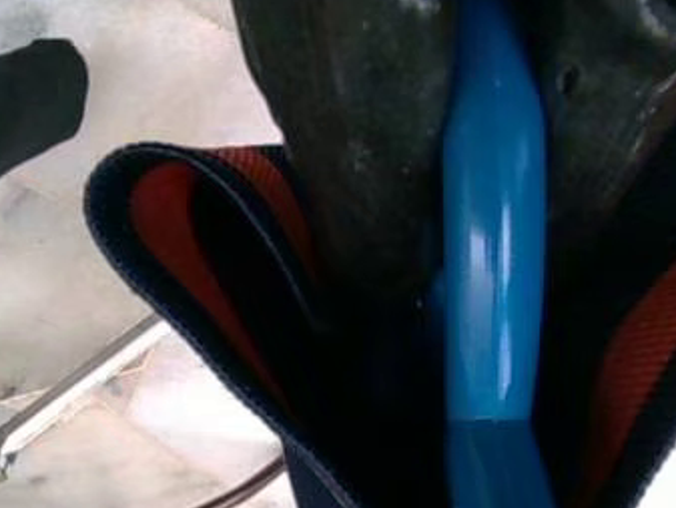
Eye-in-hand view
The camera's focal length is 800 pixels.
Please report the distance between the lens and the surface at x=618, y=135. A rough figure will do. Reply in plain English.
Roughly 0.06 metres from the viewpoint.

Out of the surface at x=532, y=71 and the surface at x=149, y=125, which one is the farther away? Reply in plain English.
the surface at x=149, y=125

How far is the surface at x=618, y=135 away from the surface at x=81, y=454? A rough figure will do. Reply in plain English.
approx 1.14 metres

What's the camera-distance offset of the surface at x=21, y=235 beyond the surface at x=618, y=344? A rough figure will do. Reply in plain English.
Around 0.89 metres deeper.

